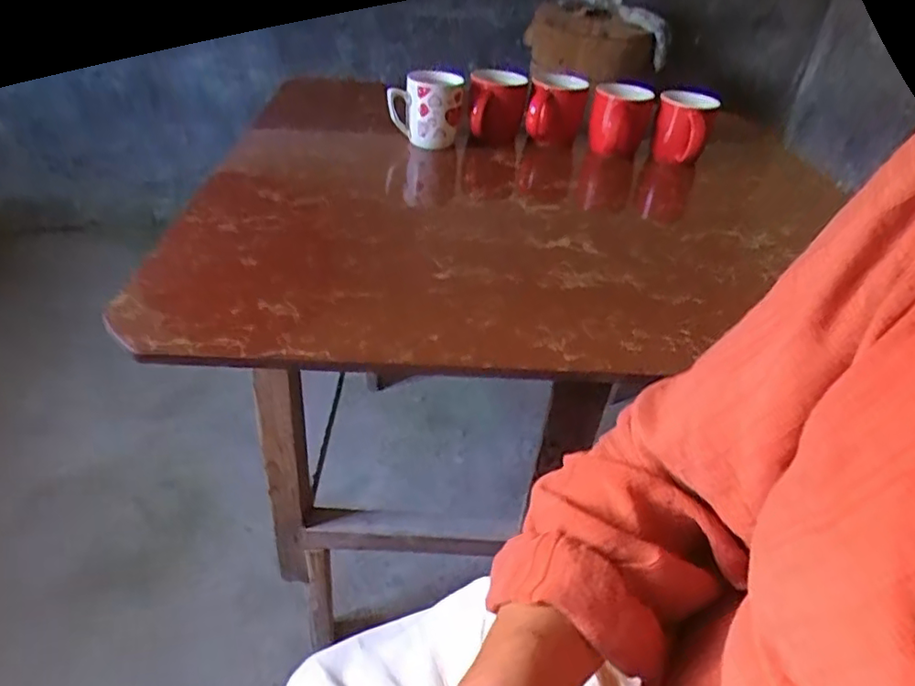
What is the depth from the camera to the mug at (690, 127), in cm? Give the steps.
Opposite edges: (692, 91), (678, 165)
Physical span parallel to the image plane ≈ 10.1 cm
Span in the image = √((692 - 678)² + (165 - 91)²) = 75 px
Focal length ≈ 610 px
Distance from the camera = focal length · physical span / span in the image = 610 · 10.1 / 75 = 82.1 cm
